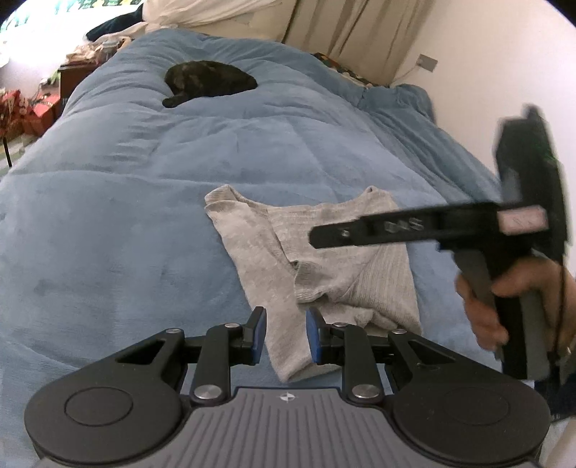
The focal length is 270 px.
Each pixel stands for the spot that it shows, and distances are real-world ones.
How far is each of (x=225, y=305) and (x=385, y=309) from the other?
16.7 centimetres

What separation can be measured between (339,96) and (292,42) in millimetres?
480

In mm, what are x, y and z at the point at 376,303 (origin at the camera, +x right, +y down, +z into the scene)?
(92, 54, 273)

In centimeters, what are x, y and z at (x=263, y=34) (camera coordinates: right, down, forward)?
(-14.5, -120.1, 112.1)

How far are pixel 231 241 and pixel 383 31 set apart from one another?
5.631ft

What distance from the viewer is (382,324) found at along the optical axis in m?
0.27

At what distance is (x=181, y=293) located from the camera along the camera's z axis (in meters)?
0.25

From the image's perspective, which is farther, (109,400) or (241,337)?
(241,337)

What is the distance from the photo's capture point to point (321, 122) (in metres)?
0.64

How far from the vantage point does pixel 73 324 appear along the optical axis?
0.598 feet

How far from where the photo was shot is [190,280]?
0.861 ft

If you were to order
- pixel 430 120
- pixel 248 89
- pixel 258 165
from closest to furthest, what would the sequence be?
1. pixel 258 165
2. pixel 248 89
3. pixel 430 120

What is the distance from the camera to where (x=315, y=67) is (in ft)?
3.58

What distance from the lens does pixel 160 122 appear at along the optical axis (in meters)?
0.49

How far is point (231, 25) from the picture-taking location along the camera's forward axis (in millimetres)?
1051

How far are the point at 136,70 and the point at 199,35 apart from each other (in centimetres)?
50.9

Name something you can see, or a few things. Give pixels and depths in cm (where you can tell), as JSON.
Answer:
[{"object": "black cat", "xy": [211, 82], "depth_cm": 70.8}, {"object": "blue comforter", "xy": [151, 201], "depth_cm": 32.0}, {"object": "grey knit garment", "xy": [324, 266]}]

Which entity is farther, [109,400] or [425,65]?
[425,65]
